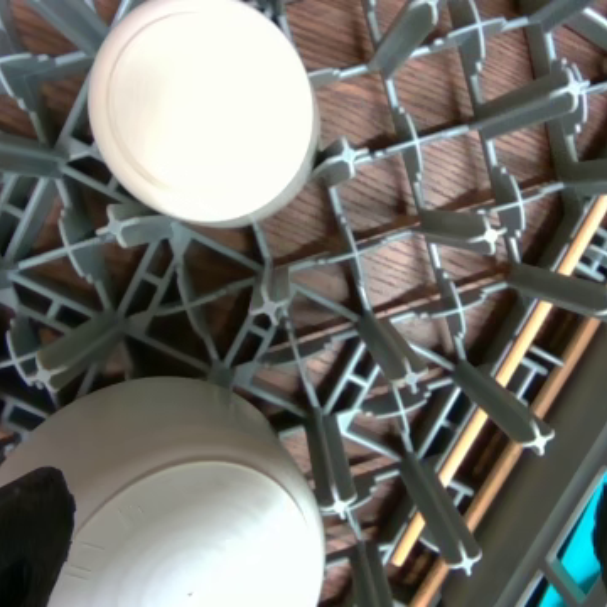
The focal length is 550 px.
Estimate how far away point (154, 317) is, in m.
0.25
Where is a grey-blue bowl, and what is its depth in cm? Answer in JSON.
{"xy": [157, 498], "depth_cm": 15.7}
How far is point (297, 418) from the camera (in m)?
0.27
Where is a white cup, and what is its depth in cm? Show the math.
Pixel: (199, 110)
Endpoints: (88, 113), (317, 113)
Apparent size = 317 - 88 = 229 px
Real size: about 5.7 cm
Distance = focal length * real size / apparent size = 550 * 5.7 / 229 = 13.7 cm
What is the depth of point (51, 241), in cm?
24.3
